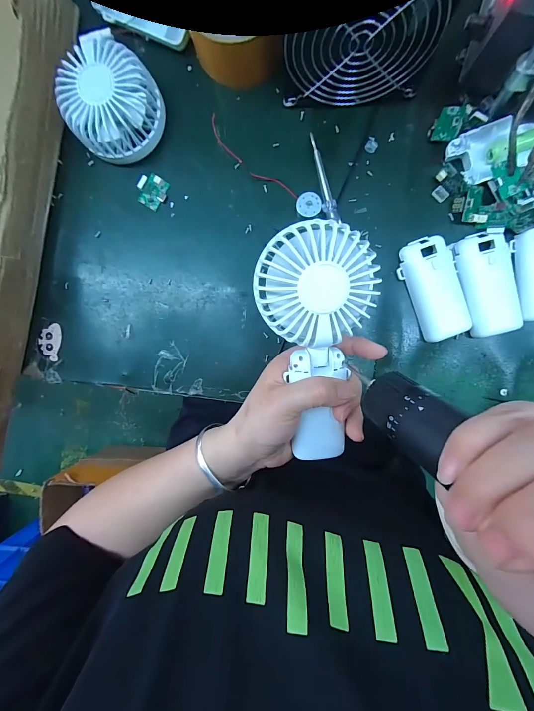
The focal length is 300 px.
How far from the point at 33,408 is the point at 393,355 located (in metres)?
1.20

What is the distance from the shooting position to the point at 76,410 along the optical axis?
43.47 inches

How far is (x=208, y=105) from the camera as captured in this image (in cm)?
29.5

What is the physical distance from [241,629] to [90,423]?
1.11m

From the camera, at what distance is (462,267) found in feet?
0.91

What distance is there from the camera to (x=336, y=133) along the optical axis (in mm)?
286

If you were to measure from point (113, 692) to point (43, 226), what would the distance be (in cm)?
36.9

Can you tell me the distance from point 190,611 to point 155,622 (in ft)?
0.06

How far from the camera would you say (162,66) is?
293 mm

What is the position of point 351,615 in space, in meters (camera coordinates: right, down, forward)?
(0.049, 0.150, 0.172)

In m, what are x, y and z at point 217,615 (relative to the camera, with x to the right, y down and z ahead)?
(-0.027, 0.141, 0.161)

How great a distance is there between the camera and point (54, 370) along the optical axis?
1.066ft

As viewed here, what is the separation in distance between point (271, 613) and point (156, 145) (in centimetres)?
39.0

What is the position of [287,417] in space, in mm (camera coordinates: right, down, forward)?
(15, 45, 216)

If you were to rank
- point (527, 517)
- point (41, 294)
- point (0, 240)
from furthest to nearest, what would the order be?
point (41, 294) > point (0, 240) > point (527, 517)

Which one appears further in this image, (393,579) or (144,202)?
(144,202)

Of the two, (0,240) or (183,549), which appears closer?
(183,549)

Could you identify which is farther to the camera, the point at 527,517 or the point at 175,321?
the point at 175,321

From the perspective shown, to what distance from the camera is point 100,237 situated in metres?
0.31

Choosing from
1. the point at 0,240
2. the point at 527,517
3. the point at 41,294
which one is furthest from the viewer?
the point at 41,294

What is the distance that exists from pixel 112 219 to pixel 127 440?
96.9 cm

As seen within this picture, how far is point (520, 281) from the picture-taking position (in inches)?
10.85

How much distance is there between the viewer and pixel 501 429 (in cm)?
11.5
